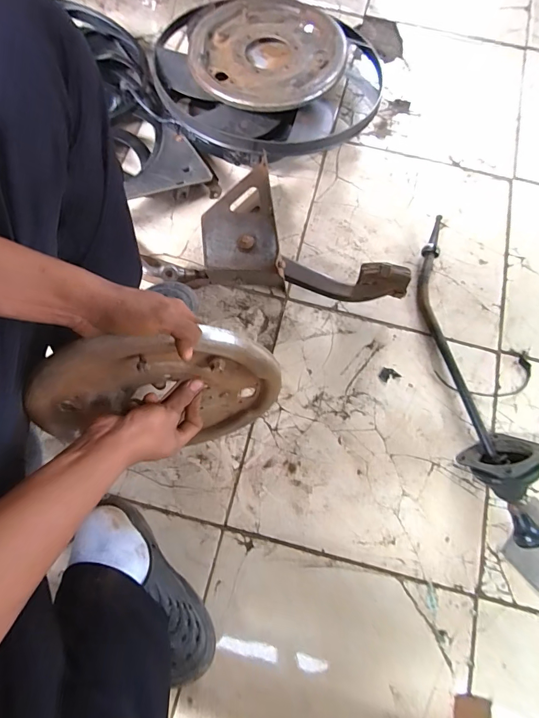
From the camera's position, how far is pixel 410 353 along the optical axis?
67.3 cm

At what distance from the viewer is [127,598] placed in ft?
1.420

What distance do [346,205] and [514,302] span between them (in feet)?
1.185

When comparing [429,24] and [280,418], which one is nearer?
[280,418]

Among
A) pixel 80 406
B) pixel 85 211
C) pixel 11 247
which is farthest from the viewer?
pixel 80 406

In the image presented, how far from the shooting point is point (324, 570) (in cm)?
58.0

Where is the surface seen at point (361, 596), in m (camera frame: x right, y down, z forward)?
(0.137, 0.352, 0.569)

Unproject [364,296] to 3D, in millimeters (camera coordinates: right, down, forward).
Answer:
(159, -104, 630)

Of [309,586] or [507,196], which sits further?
[507,196]

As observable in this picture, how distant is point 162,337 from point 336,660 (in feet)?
1.717

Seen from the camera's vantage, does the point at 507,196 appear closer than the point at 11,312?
No

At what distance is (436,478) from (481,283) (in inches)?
14.45

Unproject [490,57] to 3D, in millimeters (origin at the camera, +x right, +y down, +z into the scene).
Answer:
(497, -679, 841)

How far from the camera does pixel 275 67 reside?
710mm

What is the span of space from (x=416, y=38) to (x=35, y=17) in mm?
901

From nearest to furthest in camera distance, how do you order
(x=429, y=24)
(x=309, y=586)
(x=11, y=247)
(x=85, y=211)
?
(x=11, y=247) → (x=85, y=211) → (x=309, y=586) → (x=429, y=24)

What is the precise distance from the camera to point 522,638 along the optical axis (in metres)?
0.550

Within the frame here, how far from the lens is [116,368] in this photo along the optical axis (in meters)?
0.414

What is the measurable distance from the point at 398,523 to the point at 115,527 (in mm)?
417

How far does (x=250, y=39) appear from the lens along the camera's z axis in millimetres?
723

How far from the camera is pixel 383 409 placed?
0.647 meters

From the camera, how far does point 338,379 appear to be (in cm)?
66.3

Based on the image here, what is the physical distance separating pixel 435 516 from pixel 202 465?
37.5 centimetres
